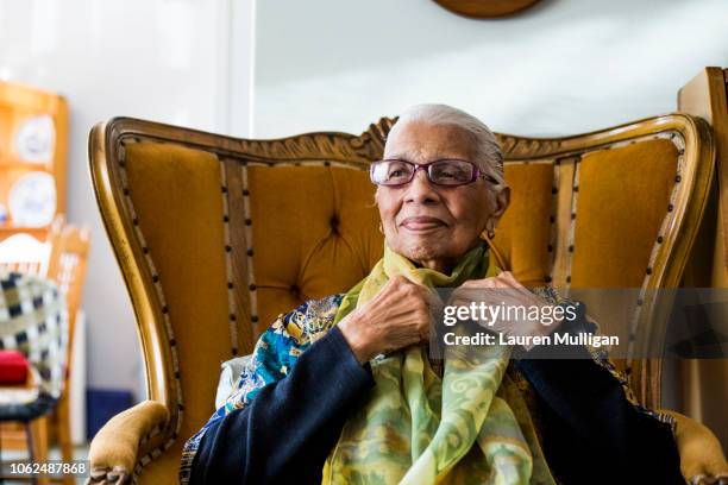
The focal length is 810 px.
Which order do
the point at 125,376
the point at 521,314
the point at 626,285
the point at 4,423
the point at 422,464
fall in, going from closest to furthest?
the point at 422,464, the point at 521,314, the point at 626,285, the point at 4,423, the point at 125,376

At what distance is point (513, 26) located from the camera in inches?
75.0

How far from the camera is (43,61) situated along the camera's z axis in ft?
14.0

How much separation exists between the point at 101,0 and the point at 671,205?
11.5ft

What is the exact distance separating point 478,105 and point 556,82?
0.61 ft

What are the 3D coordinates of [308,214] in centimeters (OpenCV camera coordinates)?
(-11, -6, 160)

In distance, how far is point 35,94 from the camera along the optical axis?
13.3 ft

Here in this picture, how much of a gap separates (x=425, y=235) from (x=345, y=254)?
1.14ft

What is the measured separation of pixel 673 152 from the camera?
1597 mm

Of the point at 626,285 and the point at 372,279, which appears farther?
the point at 626,285

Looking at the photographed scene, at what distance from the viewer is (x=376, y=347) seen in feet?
3.70

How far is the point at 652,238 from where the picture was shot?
1.59m

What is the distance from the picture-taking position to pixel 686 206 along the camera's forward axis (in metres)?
1.55

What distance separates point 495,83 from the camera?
1.90m

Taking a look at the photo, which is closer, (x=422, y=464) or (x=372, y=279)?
(x=422, y=464)

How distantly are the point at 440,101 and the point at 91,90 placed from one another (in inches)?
111

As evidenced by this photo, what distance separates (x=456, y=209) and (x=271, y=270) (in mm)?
445

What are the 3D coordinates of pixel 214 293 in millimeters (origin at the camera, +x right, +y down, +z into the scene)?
(-280, 95, 1516)

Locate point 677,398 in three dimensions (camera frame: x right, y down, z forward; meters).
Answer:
(0.73, 0.36, 1.87)

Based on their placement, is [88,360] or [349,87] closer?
[349,87]

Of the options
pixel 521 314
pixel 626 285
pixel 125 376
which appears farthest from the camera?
pixel 125 376

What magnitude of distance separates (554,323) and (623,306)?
0.47 metres

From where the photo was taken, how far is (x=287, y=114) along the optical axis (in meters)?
1.91
